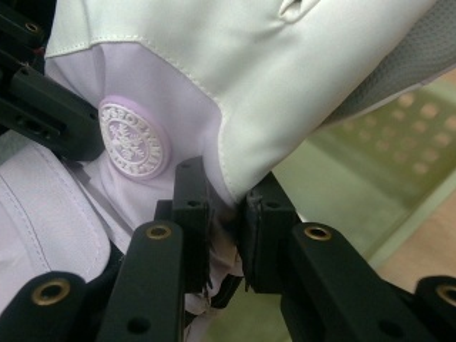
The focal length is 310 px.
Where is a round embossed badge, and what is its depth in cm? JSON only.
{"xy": [136, 148], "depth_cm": 9.1}
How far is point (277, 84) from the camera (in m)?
0.069
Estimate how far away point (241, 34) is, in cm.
6.7
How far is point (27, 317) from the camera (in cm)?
4.7
